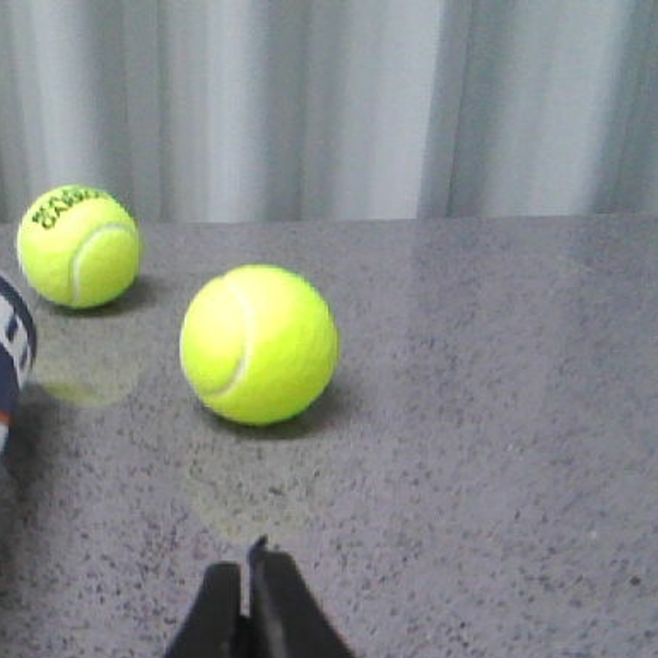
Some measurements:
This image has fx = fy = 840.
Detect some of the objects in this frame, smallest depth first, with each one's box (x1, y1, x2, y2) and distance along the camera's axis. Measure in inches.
1. yellow tennis ball: [179, 265, 338, 426], 13.0 in
2. yellow tennis ball: [17, 185, 142, 308], 17.5 in

